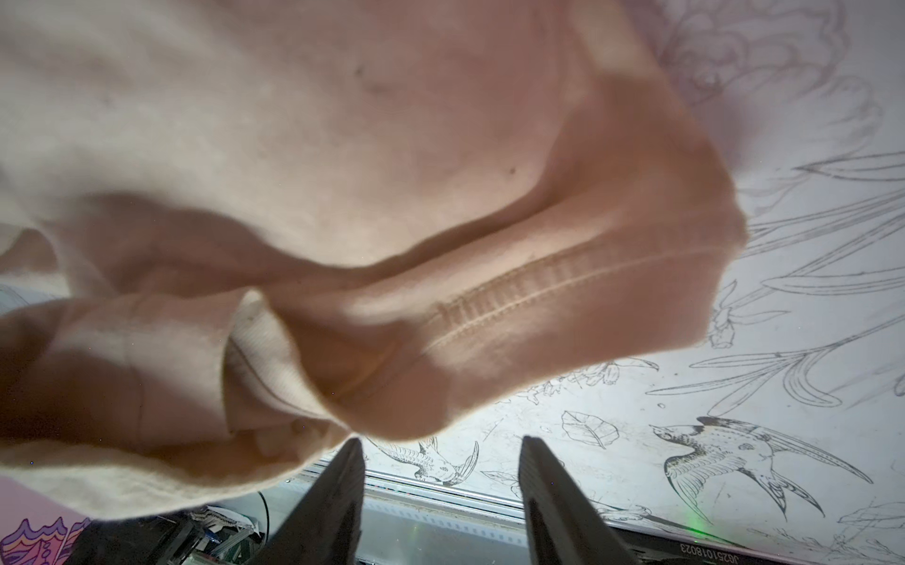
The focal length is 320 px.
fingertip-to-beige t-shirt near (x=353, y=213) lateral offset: left 23 millimeters
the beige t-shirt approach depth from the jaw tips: 13 millimeters
